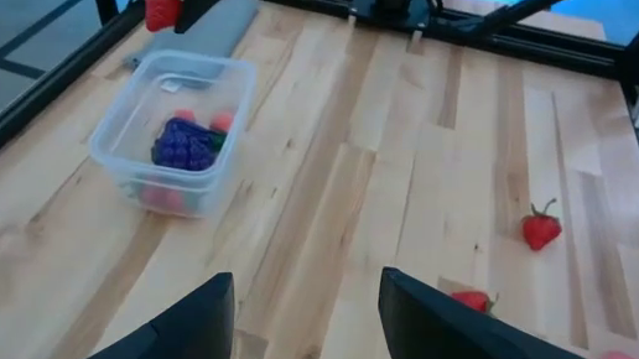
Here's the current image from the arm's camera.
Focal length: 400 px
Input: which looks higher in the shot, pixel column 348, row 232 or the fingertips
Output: pixel column 348, row 232
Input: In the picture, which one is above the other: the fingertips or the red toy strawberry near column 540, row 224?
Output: the red toy strawberry near column 540, row 224
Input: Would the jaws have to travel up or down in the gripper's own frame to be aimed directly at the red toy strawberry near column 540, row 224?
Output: down
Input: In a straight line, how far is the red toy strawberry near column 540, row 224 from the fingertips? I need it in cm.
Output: about 39 cm
